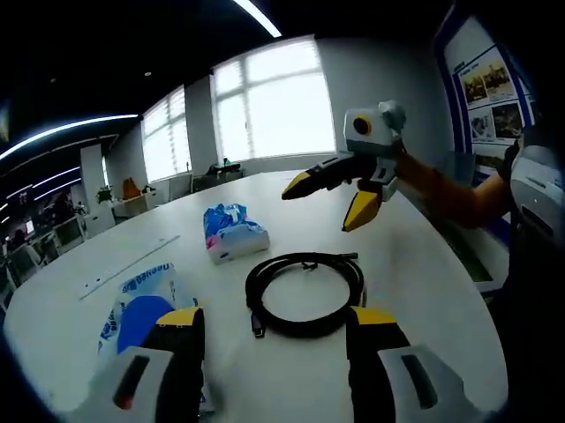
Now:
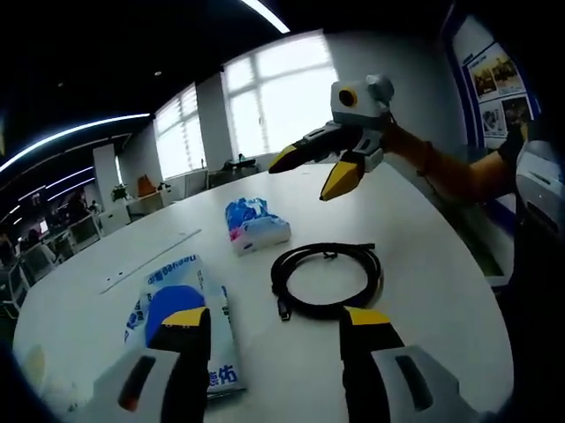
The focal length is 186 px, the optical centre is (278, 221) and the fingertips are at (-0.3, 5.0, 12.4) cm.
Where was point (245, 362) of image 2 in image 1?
[216, 380]
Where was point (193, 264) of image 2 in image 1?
[166, 274]
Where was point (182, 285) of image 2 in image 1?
[154, 296]
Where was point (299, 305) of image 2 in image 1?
[274, 321]
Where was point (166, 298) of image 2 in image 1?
[139, 308]
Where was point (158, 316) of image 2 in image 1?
[132, 327]
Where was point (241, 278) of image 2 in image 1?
[216, 288]
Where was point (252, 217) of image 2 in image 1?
[228, 224]
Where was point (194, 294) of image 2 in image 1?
[166, 306]
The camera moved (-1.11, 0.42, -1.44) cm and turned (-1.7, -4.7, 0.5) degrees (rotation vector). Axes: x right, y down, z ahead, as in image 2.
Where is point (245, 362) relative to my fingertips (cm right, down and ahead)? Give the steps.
In image 1: (216, 380)
Lens distortion: too large to triangulate
Depth by eye ≈ 12.2 cm
Right of the camera ≈ -2.8 cm
Down from the camera ≈ 11.9 cm
From the fingertips = (right, down, depth) - fingertips = (-2.8, 11.9, 12.2) - (-0.3, 5.0, 12.4) = (-2.5, 6.9, -0.2) cm
If I closed now, would that point be between the fingertips? no
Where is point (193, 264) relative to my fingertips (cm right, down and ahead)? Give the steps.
In image 1: (166, 274)
Lens distortion: too large to triangulate
Depth by eye ≈ 23.4 cm
Right of the camera ≈ -11.7 cm
Down from the camera ≈ 6.0 cm
From the fingertips = (right, down, depth) - fingertips = (-11.7, 6.0, 23.4) - (-0.3, 5.0, 12.4) = (-11.4, 1.0, 11.0) cm
If I closed now, would that point be between the fingertips? no
